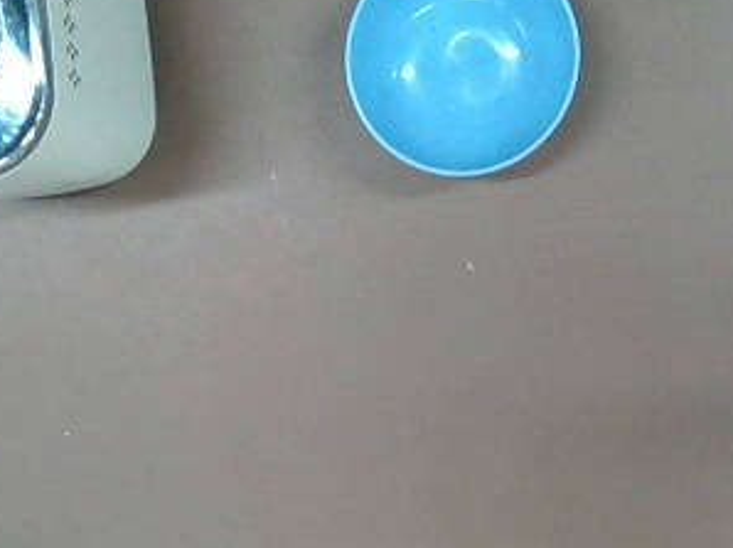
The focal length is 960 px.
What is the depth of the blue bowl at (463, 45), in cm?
56.2
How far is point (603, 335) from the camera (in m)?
0.616
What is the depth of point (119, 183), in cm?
62.5
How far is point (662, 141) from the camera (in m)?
0.598
